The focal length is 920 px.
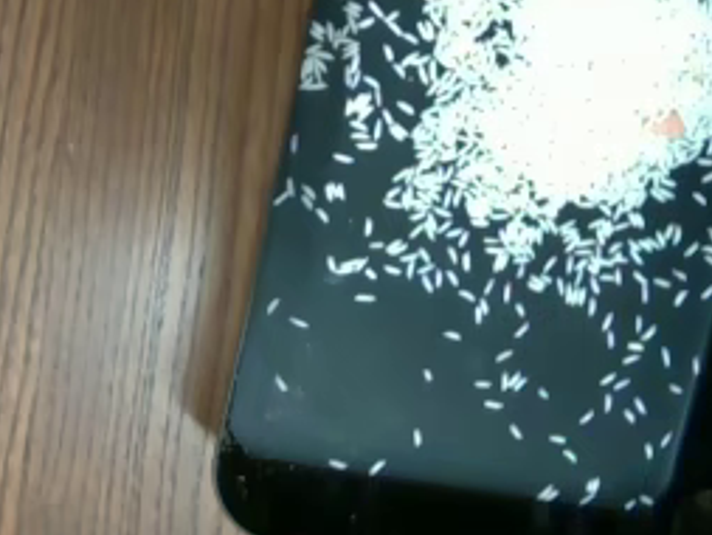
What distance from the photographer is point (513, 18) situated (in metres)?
0.304

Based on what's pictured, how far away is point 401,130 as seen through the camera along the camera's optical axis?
0.303 meters

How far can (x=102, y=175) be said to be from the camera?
284 mm

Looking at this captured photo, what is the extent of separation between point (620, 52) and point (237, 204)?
0.454ft

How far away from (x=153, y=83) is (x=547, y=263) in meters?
0.147

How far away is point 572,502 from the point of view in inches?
13.68

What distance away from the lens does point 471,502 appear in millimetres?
335

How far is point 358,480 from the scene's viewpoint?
324 millimetres

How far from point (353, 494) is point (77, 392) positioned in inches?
3.93

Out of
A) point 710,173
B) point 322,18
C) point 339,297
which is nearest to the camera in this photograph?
point 322,18

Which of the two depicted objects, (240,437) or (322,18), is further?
(240,437)

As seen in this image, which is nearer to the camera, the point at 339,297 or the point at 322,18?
the point at 322,18

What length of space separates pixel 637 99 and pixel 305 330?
0.450 ft

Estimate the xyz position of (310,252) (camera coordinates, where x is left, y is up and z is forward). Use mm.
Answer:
(16, 5, 303)

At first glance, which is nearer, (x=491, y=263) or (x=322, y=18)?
(x=322, y=18)

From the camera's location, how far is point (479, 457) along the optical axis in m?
0.334

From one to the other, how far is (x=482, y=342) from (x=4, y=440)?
164mm

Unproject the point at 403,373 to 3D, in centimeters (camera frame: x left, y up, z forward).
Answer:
(-1.5, -3.6, 32.0)

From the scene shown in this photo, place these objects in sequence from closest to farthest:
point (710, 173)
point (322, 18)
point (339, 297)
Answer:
point (322, 18) < point (339, 297) < point (710, 173)

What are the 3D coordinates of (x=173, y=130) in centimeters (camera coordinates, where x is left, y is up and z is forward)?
(5.9, 4.4, 28.7)

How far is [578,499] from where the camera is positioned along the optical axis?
0.348m

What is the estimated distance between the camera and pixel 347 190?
11.89 inches

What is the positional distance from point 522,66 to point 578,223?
5.8 centimetres
